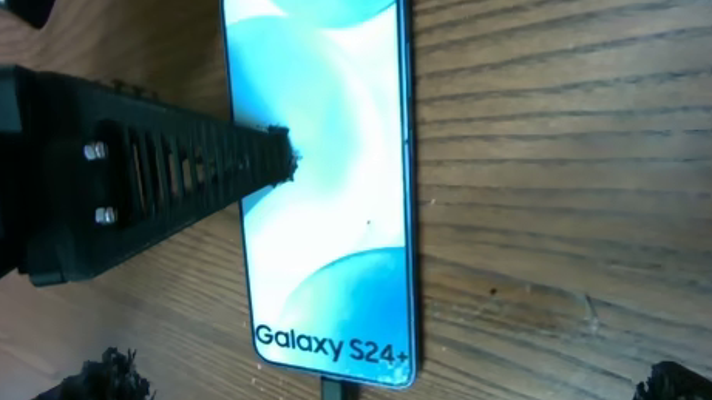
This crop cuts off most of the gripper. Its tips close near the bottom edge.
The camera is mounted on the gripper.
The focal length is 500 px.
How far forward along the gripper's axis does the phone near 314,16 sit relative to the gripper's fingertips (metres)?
Looks like 0.122m.
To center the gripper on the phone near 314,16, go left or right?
The phone near 314,16? left.
